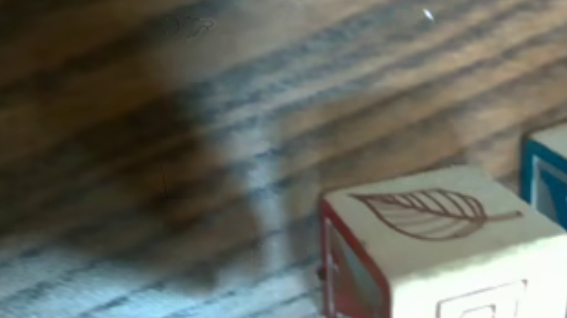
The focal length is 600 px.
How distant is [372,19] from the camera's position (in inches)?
3.81

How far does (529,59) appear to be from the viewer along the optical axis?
0.109m

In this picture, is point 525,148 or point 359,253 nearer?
point 359,253

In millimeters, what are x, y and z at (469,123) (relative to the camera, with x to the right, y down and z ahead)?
(34, -7, 110)

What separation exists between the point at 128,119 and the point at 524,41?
70 millimetres

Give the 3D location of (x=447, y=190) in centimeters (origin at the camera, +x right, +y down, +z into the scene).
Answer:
(2.9, 0.6, 10.5)

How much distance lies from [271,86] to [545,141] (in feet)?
0.175

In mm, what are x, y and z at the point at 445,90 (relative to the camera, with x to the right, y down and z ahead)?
(29, -12, 106)

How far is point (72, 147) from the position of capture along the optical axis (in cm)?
9.1

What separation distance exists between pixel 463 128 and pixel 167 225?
0.185 ft

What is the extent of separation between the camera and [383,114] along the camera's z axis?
104mm

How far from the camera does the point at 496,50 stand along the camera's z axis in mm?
106

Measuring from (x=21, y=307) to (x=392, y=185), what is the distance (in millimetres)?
68

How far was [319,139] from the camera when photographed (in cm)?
10.3

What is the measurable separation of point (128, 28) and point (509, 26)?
2.54 inches

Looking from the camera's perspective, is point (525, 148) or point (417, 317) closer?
point (417, 317)

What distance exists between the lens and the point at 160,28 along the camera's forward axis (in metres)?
0.088

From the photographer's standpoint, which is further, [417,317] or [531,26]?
[531,26]

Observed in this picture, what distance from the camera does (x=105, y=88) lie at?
89mm

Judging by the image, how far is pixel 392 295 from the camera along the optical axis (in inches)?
3.28

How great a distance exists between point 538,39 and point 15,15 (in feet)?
0.284
